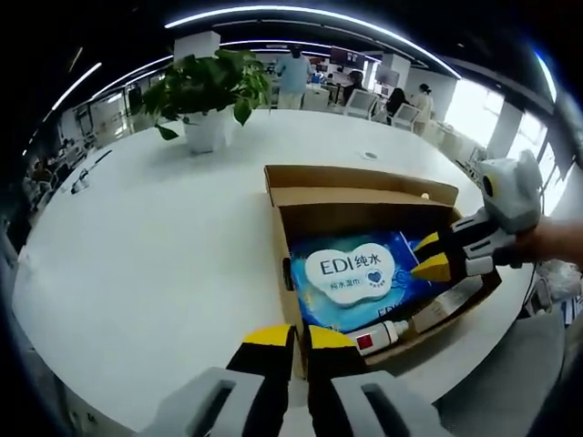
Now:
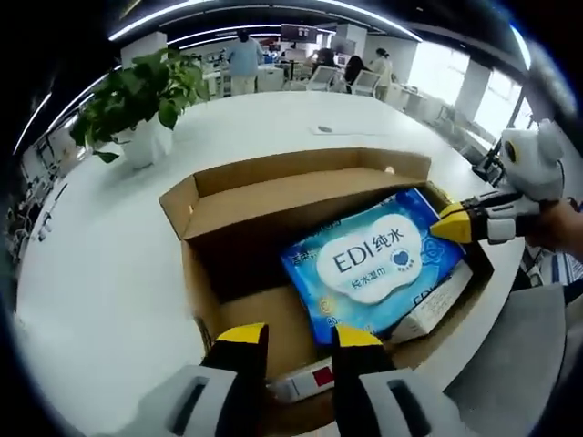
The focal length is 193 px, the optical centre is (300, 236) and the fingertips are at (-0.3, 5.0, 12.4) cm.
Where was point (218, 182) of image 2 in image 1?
[285, 178]
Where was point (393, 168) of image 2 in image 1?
[427, 195]
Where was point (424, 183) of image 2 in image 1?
[451, 208]
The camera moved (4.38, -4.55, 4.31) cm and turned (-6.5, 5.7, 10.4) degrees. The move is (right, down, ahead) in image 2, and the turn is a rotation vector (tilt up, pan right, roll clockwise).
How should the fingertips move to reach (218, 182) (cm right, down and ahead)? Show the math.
Match in image 1: (285, 178)
Lens distortion: too large to triangulate
Estimated depth ≈ 25.8 cm
Right of the camera ≈ -12.2 cm
Down from the camera ≈ -8.0 cm
Offset = (right, down, depth) − fingertips = (-12.2, -8.0, 25.8) − (-0.3, 5.0, 12.4) = (-11.9, -13.0, 13.4) cm
Between the fingers? no
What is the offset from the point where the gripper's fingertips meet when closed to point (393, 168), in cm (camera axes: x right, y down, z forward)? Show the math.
Match in image 1: (427, 195)
Lens distortion: too large to triangulate
Estimated depth ≈ 27.0 cm
Right of the camera ≈ 14.9 cm
Down from the camera ≈ -10.9 cm
Offset = (right, down, depth) − fingertips = (14.9, -10.9, 27.0) − (-0.3, 5.0, 12.4) = (15.2, -15.9, 14.6) cm
Between the fingers? no
